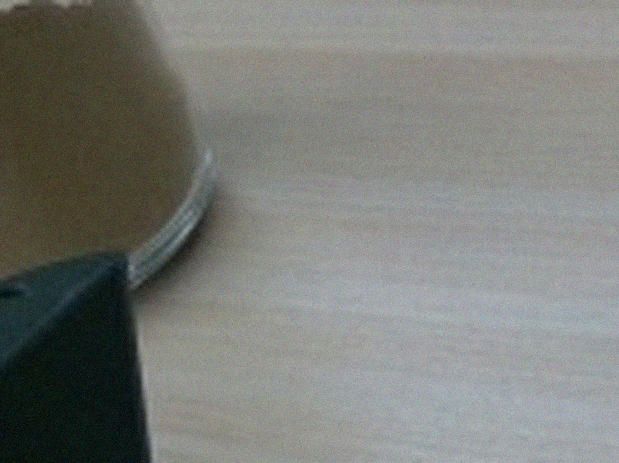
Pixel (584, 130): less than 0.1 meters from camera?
no

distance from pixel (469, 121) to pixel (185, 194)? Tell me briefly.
That's roughly 0.053 meters.

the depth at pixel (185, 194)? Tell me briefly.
0.172 meters from the camera.

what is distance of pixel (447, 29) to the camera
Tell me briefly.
Approximately 0.209 meters.

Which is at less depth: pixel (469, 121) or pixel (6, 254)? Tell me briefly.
Pixel (6, 254) is in front.

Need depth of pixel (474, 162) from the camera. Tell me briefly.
I'd estimate 0.177 meters.

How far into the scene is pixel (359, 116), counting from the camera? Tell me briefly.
It's roughly 0.195 meters from the lens.

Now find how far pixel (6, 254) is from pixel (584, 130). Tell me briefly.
0.097 meters

